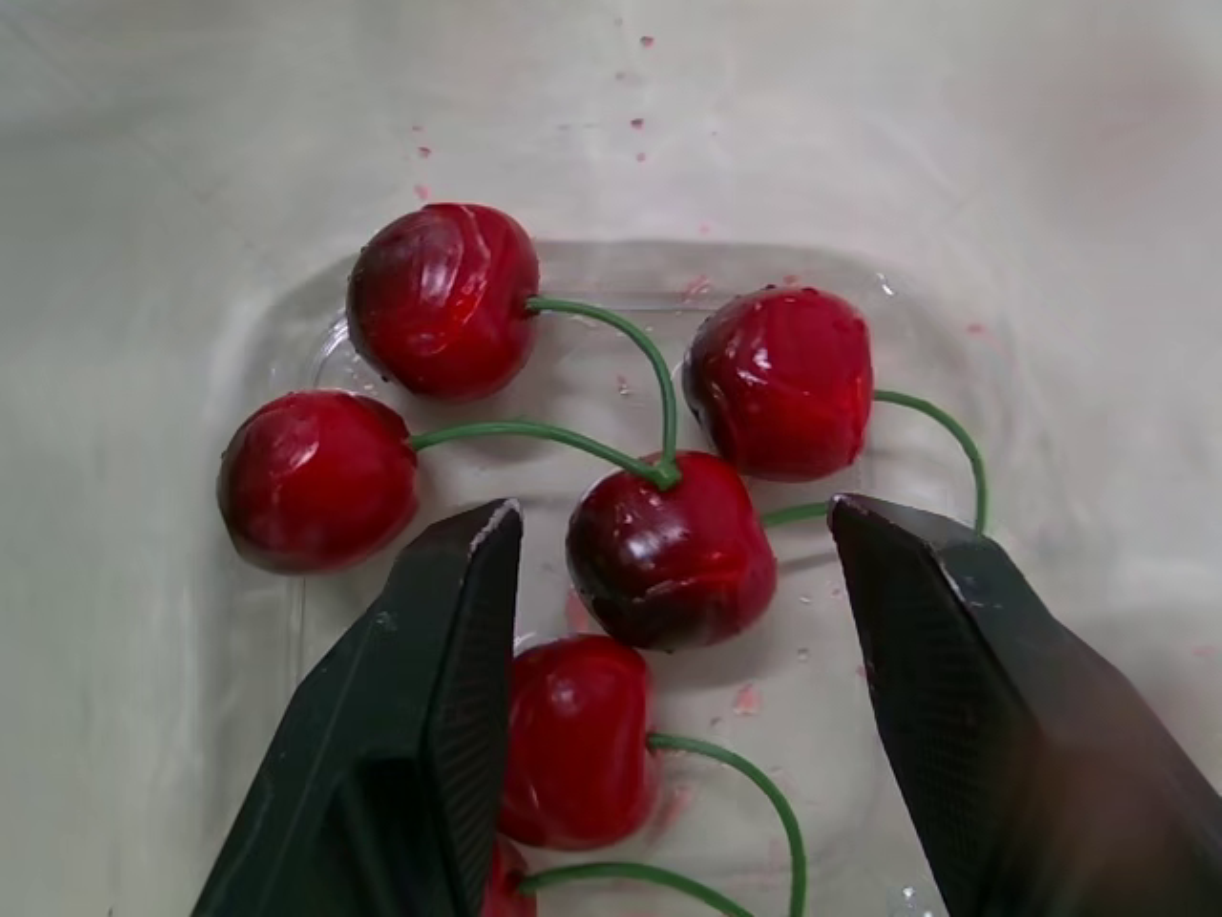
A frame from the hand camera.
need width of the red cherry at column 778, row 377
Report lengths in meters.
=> Around 0.030 m across.
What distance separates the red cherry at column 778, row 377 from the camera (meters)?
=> Approximately 0.113 m.
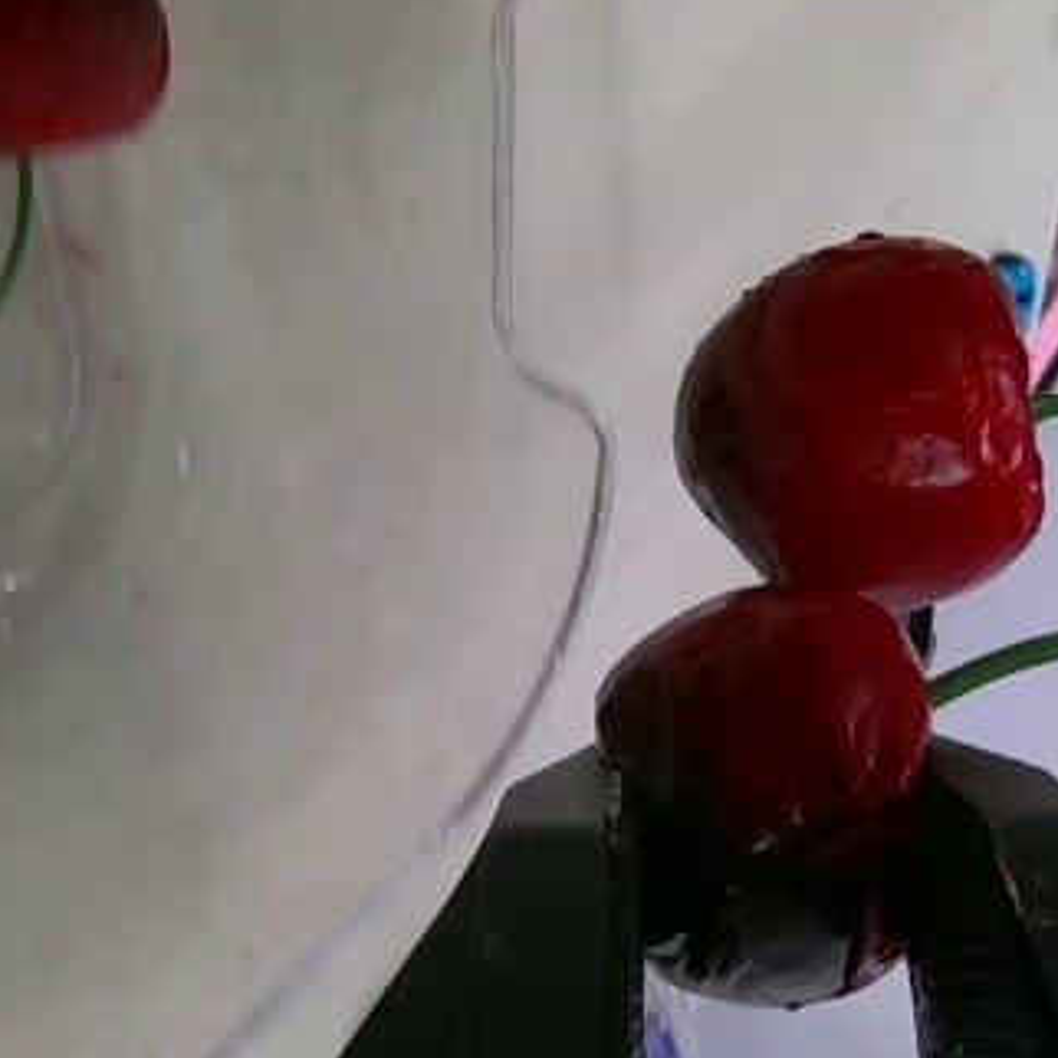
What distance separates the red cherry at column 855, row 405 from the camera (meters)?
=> Approximately 0.090 m.
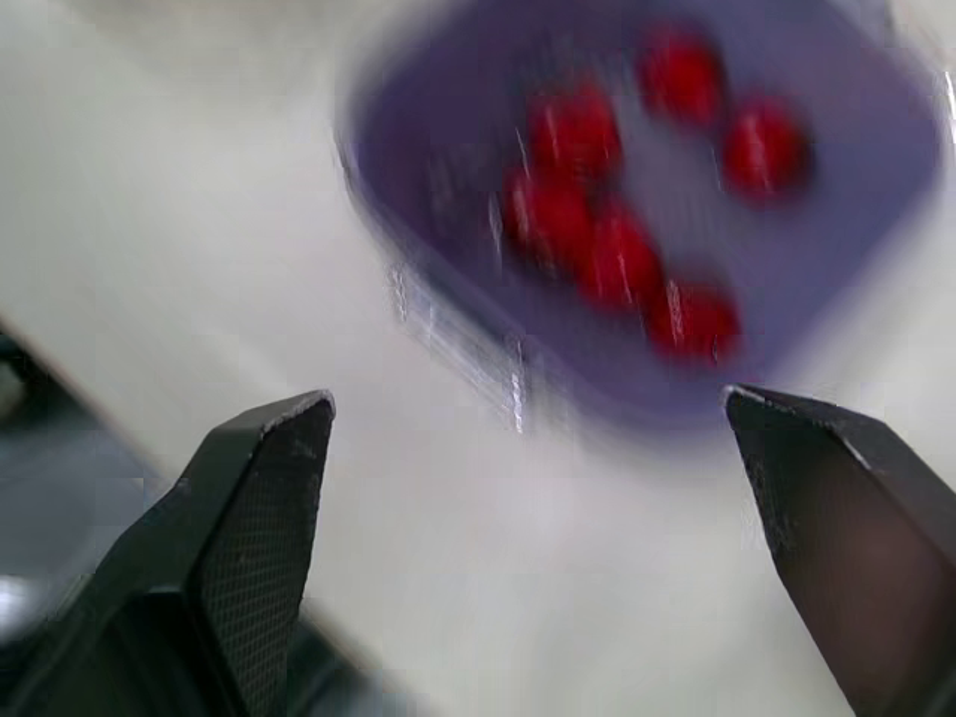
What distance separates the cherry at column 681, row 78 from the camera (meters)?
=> Approximately 0.205 m.
